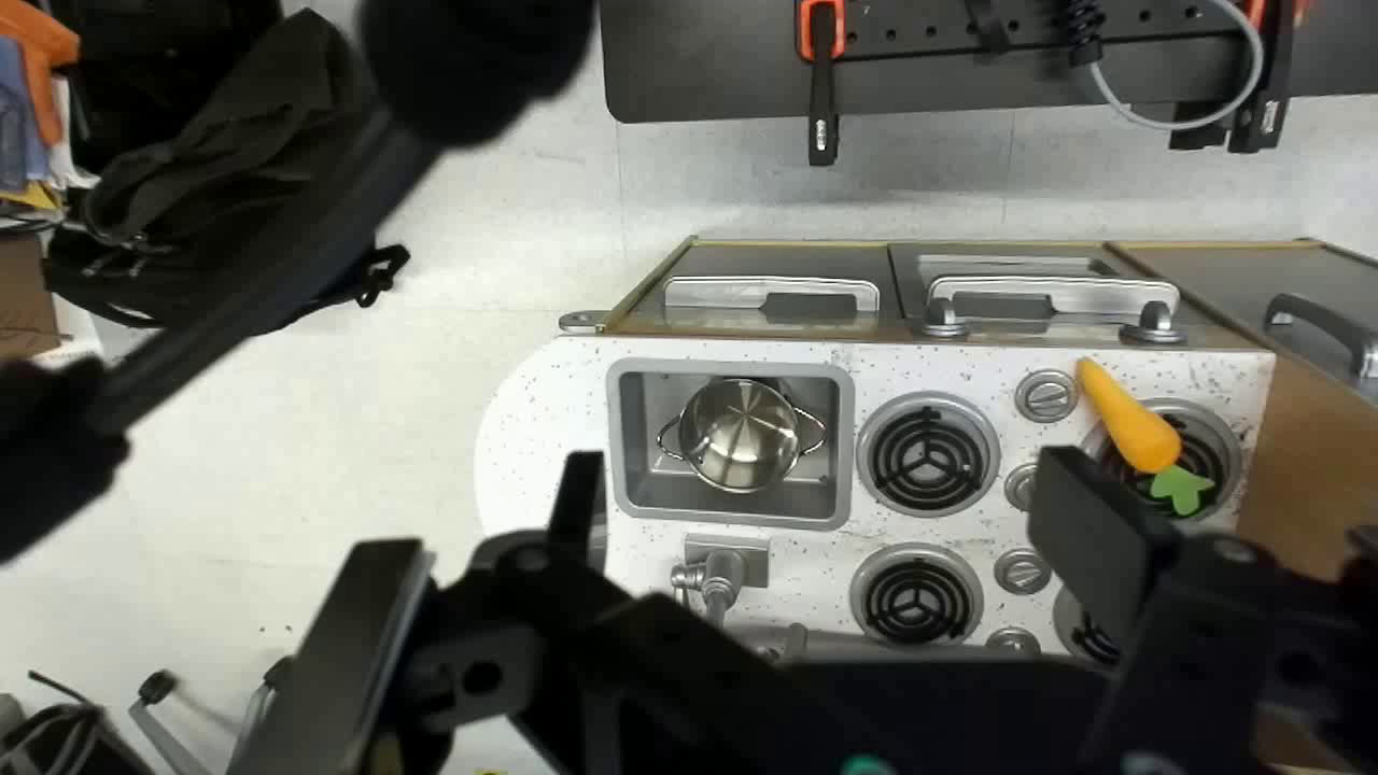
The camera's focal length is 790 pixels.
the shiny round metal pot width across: 0.132 m
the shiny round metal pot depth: 0.853 m
